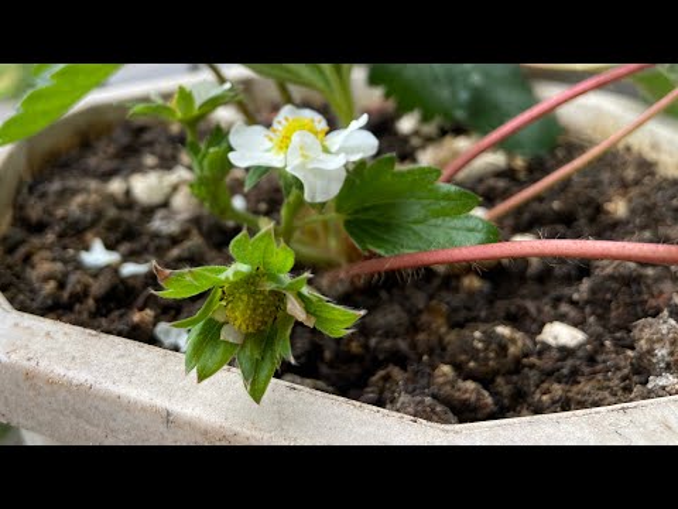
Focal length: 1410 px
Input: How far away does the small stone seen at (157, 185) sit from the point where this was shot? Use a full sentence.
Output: From the viewpoint of this photo, the small stone seen at (157, 185) is 11.2 inches away.
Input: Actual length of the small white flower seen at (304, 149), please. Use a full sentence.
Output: Taking its longest dimension, the small white flower seen at (304, 149) measures about 0.9 inches.
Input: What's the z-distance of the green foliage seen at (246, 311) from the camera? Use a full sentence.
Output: The depth of the green foliage seen at (246, 311) is 8.0 inches.
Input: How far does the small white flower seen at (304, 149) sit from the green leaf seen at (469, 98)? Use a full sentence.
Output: From the green leaf seen at (469, 98) to the small white flower seen at (304, 149) it is 3.1 inches.
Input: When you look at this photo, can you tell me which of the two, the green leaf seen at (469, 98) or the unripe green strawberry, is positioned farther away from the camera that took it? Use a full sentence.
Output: As for the green leaf seen at (469, 98) and the unripe green strawberry, the farther away is the green leaf.
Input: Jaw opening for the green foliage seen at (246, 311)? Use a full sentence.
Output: The real-world width of the green foliage seen at (246, 311) is close to 1.1 inches.
